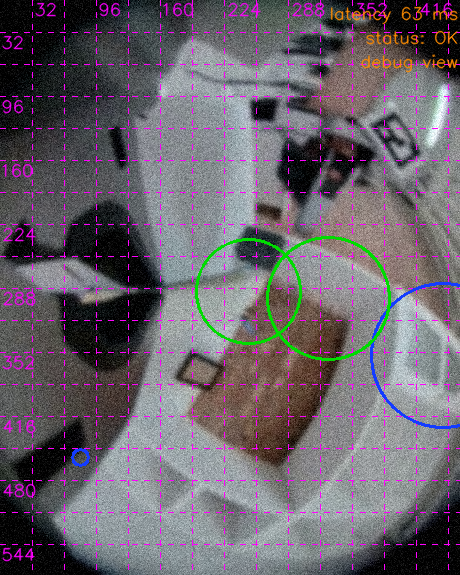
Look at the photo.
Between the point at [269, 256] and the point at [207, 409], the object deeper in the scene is the point at [207, 409].
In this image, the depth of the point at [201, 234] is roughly two hundred forty-five millimetres.
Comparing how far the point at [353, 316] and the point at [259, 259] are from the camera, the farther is the point at [353, 316].
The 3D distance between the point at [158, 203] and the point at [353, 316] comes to seven hundred twenty-four millimetres.
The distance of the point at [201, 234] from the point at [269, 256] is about one hundred eighty-six millimetres.
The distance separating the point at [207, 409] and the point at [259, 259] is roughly six hundred five millimetres.
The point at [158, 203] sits one hundred forty-six millimetres from the camera.
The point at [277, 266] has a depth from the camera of five hundred thirty-nine millimetres.
